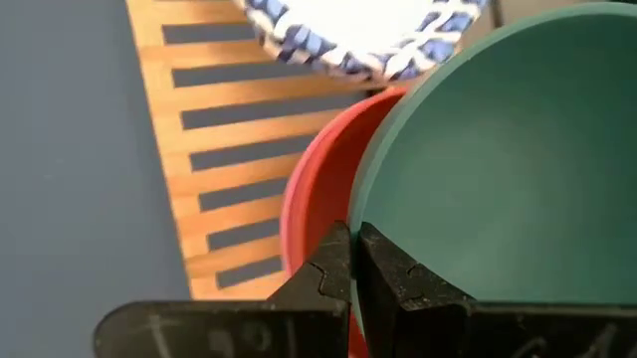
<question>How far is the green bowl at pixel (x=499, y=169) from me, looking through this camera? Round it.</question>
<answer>14 centimeters</answer>
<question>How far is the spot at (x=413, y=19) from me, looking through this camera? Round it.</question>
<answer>20 centimeters</answer>
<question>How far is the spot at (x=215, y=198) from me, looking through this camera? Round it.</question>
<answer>21 centimeters</answer>
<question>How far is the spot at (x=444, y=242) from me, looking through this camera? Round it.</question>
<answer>14 centimeters</answer>
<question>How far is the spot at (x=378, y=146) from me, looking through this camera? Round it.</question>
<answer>9 centimeters</answer>
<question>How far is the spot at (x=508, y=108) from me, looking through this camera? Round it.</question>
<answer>13 centimeters</answer>
